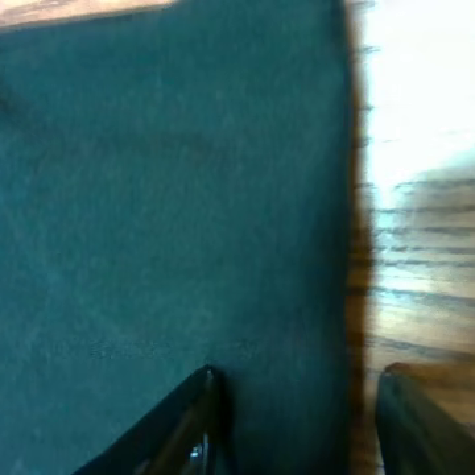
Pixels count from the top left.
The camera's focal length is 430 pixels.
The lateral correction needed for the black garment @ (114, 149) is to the left.
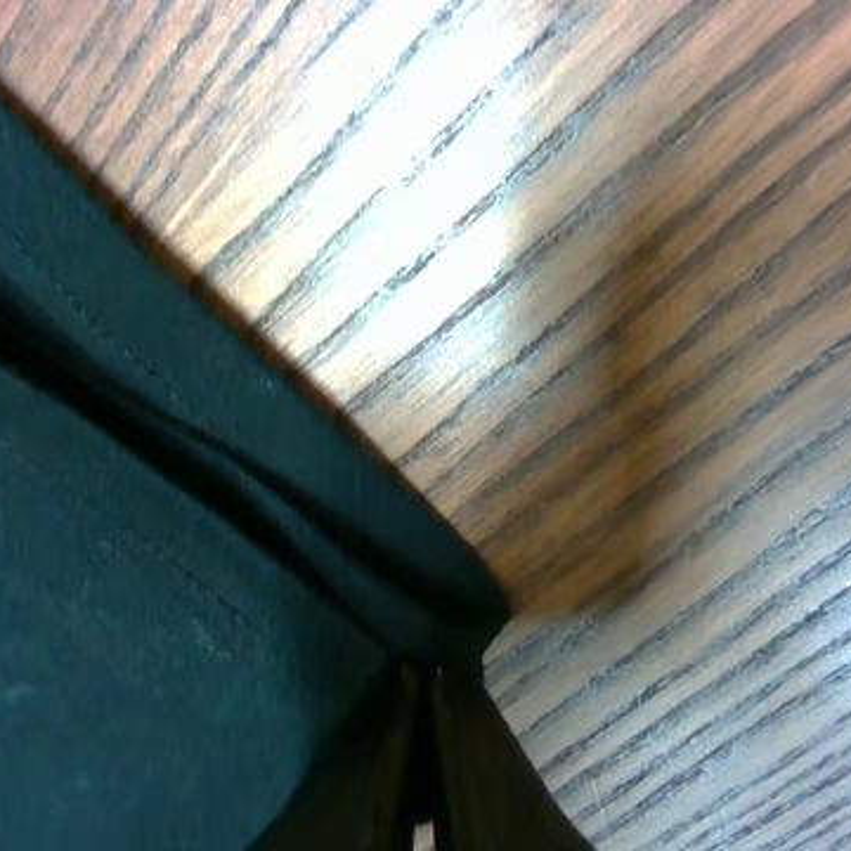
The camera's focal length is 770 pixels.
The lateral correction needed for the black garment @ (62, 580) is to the left.
